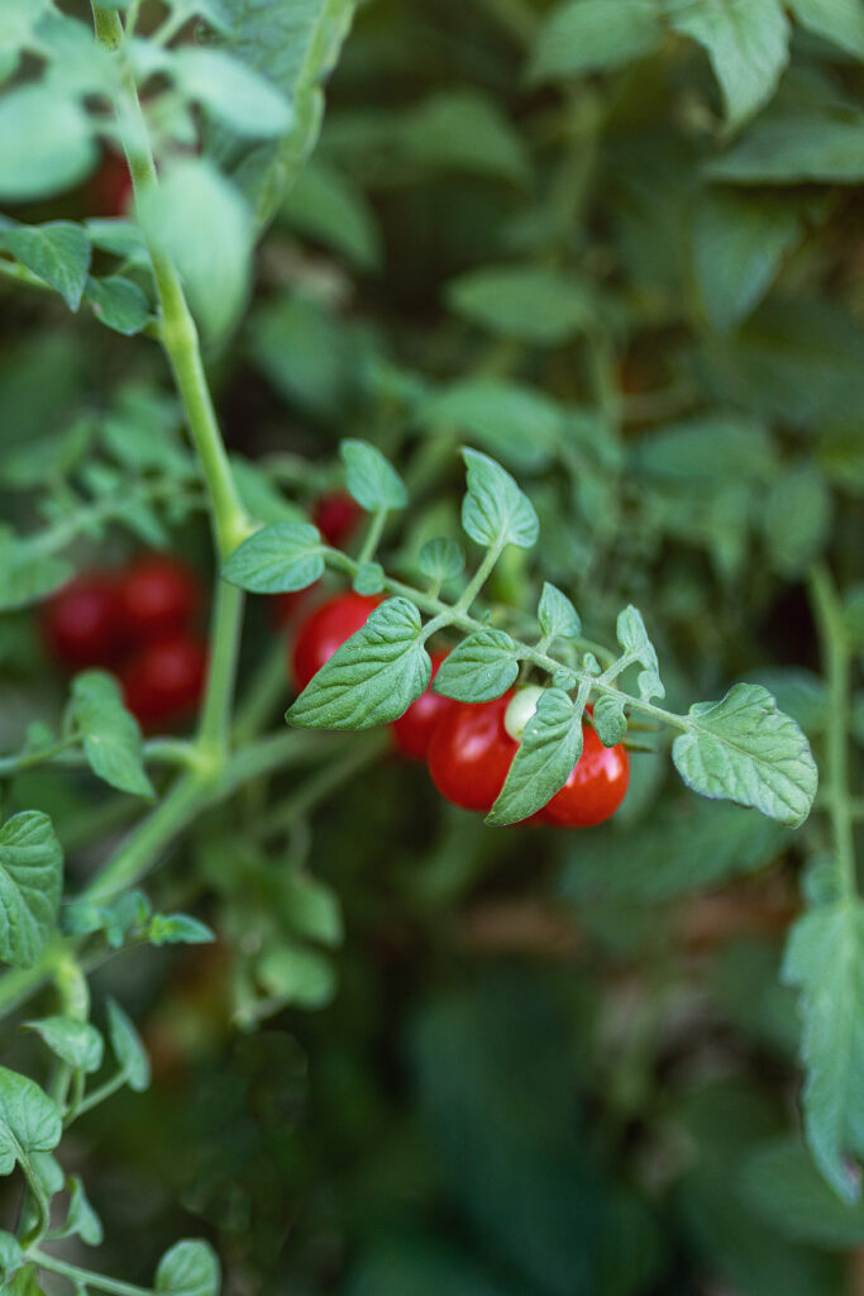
- the cluster of red tomatoes at <468, 732> max extent: 8 cm
- Distance (the cluster of red tomatoes at <468, 732>, the green stem at <525, 651>): 4 cm
